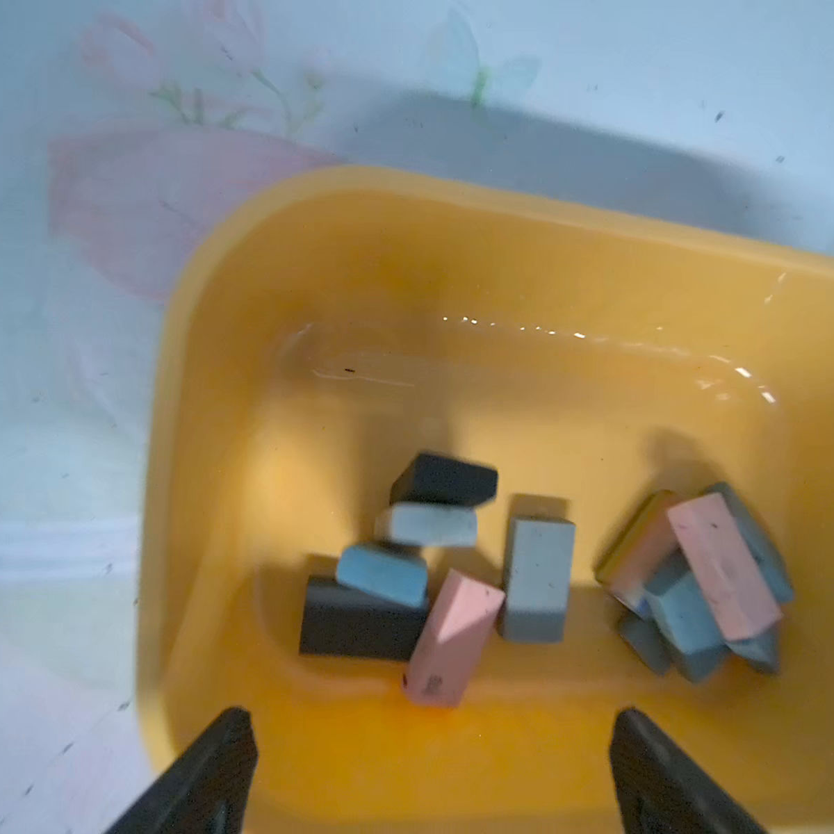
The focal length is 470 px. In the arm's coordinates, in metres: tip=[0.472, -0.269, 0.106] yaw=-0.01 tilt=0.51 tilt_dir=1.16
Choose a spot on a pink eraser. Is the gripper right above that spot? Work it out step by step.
Pink eraser: pixel (452, 641)
Spot straight below the gripper: (395, 591)
Gap right in the image ≈ 0.020 m
Gap up in the image ≈ -0.017 m
Image right, in the arm's axes = (cos(yaw), sin(yaw)) = (cos(-0.01), sin(-0.01)) = (1.000, -0.010)
Image up, in the arm's axes = (-sin(yaw), cos(yaw)) = (0.010, 1.000)
Move = gap right · image right + gap up · image up = 0.020 · (1.000, -0.010) + (-0.017) · (0.010, 1.000) = (0.020, -0.017) m
New position = tip + move = (0.472, -0.269) + (0.020, -0.017) = (0.492, -0.286) m
Length of the move = √(0.020² + (-0.017)²) = 0.026 m
Lined up (within 0.02 m)? 0.026 ≥ 0.02, so no
